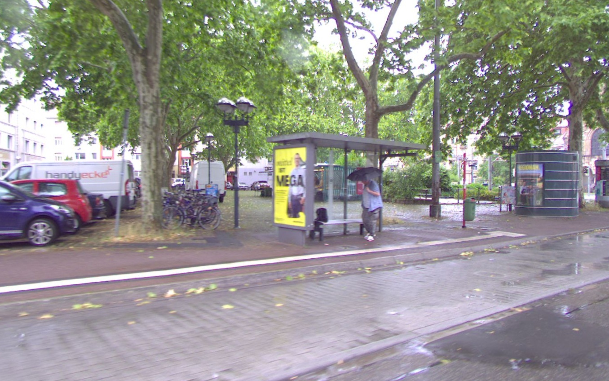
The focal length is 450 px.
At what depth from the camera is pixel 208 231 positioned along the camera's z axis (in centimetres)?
1279

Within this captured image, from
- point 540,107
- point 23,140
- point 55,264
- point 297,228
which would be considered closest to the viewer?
point 55,264

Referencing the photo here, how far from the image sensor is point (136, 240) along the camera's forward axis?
9958 millimetres

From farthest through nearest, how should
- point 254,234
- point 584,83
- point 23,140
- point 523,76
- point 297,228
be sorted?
point 23,140, point 523,76, point 584,83, point 254,234, point 297,228

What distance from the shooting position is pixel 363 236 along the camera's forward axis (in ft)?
39.6

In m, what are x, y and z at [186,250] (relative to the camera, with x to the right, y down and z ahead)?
(-2.38, 1.15, 8.87)

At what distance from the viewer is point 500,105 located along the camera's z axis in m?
31.9

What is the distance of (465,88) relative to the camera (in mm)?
25871

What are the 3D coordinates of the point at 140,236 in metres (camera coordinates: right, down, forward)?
(-3.91, 1.05, 10.41)

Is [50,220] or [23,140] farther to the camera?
[23,140]

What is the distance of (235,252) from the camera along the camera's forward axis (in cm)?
879

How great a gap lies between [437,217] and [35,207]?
47.6ft

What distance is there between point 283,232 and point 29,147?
61.9 meters

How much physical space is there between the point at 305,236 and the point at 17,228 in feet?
19.8

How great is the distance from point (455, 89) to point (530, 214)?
979cm

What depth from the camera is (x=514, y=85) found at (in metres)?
31.5

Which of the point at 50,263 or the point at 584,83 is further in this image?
the point at 584,83

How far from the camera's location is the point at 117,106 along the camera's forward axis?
53.1 feet

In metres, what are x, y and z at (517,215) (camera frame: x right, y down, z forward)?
(9.03, 1.01, 19.60)

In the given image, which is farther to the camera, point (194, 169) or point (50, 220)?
point (194, 169)

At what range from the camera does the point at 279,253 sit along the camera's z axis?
892 centimetres

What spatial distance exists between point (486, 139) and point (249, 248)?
27685 millimetres

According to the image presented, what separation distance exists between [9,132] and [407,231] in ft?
180
